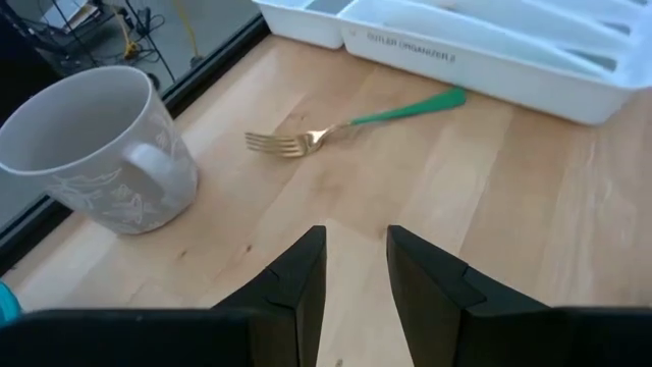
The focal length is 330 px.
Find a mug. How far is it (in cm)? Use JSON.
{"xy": [97, 153], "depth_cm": 19.0}
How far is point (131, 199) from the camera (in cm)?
22.6
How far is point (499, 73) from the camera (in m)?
0.28
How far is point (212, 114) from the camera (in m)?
0.34
